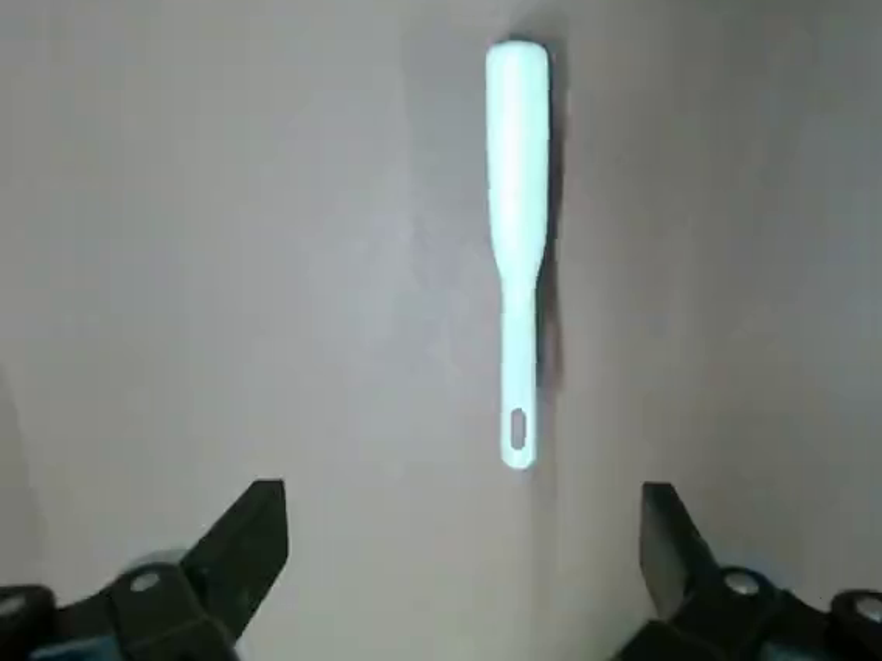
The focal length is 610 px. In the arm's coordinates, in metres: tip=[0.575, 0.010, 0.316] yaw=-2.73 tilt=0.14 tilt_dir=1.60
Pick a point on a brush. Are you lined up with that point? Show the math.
Brush: at (516, 250)
Spot straight below the gripper: (513, 275)
Error right in the image ≈ 0.002 m
Error up in the image ≈ 0.017 m
Image right, in the arm's axes = (cos(yaw), sin(yaw)) = (cos(-2.73), sin(-2.73)) = (-0.916, -0.400)
Image up, in the arm's axes = (-sin(yaw), cos(yaw)) = (0.400, -0.916)
Move = error right * image right + error up * image up = 0.002 * (-0.916, -0.400) + 0.017 * (0.400, -0.916) = (0.005, -0.016) m
New position = tip + move = (0.575, 0.010) + (0.005, -0.016) = (0.580, -0.006) m
Length of the move = sqrt(0.005^2 + (-0.016)^2) = 0.017 m
Lined up (within 0.02 m)? 0.017 < 0.02, so yes
